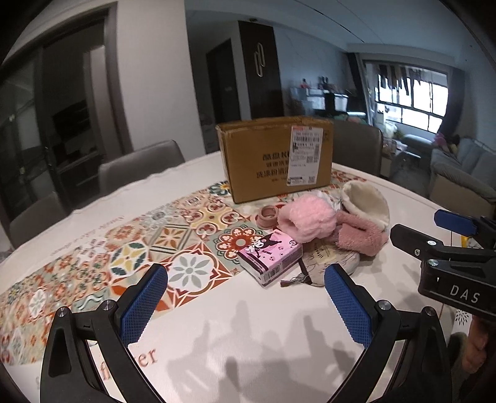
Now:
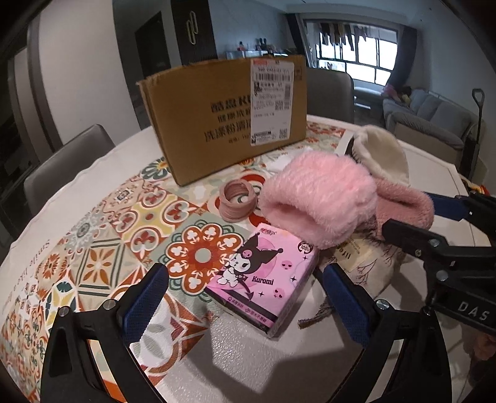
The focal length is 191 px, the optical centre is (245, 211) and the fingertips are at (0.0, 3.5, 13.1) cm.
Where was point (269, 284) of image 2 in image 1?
[269, 254]
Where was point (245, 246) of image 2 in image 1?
[263, 238]
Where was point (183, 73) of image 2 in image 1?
[247, 133]
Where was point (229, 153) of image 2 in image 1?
[271, 188]
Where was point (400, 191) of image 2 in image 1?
[358, 221]
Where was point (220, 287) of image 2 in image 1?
[245, 251]
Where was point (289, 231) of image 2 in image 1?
[288, 234]
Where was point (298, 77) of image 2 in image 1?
[325, 139]
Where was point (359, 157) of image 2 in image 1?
[341, 200]
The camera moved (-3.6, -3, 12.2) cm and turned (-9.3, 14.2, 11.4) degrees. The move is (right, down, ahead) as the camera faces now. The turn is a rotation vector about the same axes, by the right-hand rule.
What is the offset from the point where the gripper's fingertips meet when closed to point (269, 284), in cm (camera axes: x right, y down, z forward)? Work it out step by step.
In image 1: (269, 254)
Lens distortion: small
Corrected for the turn = (269, 254) rotated by (9.3, -14.2, -11.4) degrees = (226, 221)
Shift in y = 221 - 284 = -63 px
Pixels from centre = 221 - 211 = 10 px
Depth = (focal length * move down - pixels from centre * move ahead) / shift = (191 * (-3) - 10 * 12.2) / (-63) = (-573 - 122) / (-63) = -695 / (-63) = 11.0 cm
Right of the camera ~ 1.4 cm
Down from the camera ~ 4.5 cm
Offset = (right, down, depth) - fingertips = (1.4, 4.5, 11.0) - (0.0, 3.5, 13.1) = (1.4, 1.0, -2.1) cm
Would closing now pinch that exact spot? yes
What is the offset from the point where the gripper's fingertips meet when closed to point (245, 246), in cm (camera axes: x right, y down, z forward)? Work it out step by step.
In image 1: (263, 238)
Lens distortion: small
Corrected for the turn = (263, 238) rotated by (9.3, -14.2, -11.4) degrees = (218, 208)
Shift in y = 208 - 246 = -38 px
Pixels from centre = 208 - 211 = -3 px
Depth = (focal length * move down - pixels from centre * move ahead) / shift = (191 * (-3) - (-3) * 12.2) / (-38) = (-573 - (-36.6)) / (-38) = -536.4 / (-38) = 14.1 cm
Right of the camera = (x - centre x) * depth / focal length = (245 - 245) * 14.1 / 191 = 0.0 cm
Down from the camera = (y - centre y) * depth / focal length = (246 - 211) * 14.1 / 191 = 2.6 cm
Offset = (right, down, depth) - fingertips = (0.0, 2.6, 14.1) - (0.0, 3.5, 13.1) = (0.0, -0.9, 1.0) cm
Would closing now pinch that exact spot? maybe
